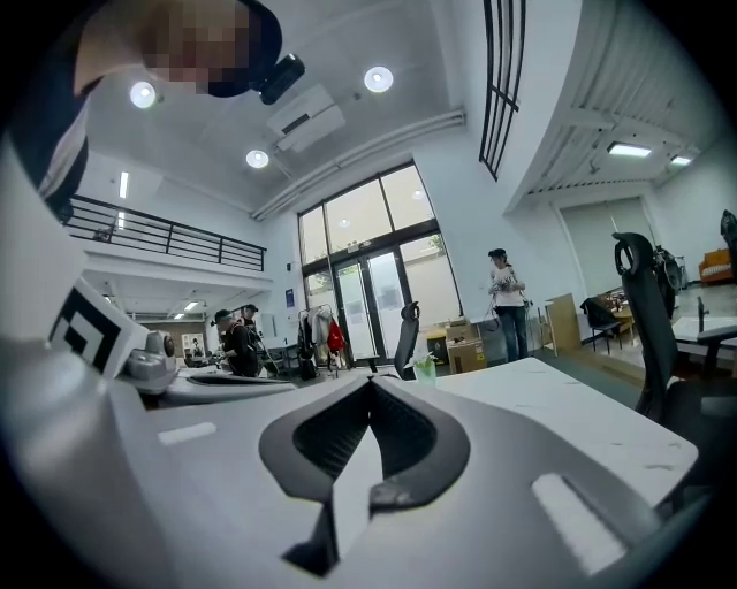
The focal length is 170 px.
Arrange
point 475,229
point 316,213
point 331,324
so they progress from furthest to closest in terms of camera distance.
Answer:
point 316,213 → point 331,324 → point 475,229

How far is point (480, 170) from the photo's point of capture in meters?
2.591

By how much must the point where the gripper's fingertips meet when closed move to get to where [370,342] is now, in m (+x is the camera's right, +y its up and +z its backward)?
(0.015, -1.028, -3.546)

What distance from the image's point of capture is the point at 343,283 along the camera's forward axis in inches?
157.61

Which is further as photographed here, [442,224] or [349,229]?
[349,229]

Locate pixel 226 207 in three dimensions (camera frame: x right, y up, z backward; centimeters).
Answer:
(-399.8, 235.8, -375.0)

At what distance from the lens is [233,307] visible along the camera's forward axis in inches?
216.16

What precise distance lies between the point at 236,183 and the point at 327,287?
13.721 ft

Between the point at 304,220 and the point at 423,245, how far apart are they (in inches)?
135.66

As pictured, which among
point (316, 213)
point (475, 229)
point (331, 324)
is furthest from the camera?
point (316, 213)

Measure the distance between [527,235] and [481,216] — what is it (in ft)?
2.847

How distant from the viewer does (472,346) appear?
2064mm

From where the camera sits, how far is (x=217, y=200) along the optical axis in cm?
349.6

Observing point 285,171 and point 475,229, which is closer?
point 475,229

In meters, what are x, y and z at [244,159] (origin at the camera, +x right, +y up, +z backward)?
(-3.363, 3.578, -3.387)

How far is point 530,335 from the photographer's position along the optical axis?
2.042 m

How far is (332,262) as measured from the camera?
4066 mm

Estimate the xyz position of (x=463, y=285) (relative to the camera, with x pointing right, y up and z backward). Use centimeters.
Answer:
(158.9, 10.5, -274.4)

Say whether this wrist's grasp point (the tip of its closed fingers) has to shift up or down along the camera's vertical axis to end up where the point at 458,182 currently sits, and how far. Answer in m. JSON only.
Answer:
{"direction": "up", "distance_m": 2.147}

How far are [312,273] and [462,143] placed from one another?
458.9 centimetres

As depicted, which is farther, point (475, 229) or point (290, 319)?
point (290, 319)

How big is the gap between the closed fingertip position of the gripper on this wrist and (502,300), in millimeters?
2477

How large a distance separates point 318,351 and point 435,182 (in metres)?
4.574

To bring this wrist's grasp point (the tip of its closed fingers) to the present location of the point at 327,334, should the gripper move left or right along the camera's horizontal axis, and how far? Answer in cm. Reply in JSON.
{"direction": "left", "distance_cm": 86.2}

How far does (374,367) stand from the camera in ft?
5.507

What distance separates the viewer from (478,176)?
103.00 inches

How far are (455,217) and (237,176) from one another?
5879mm
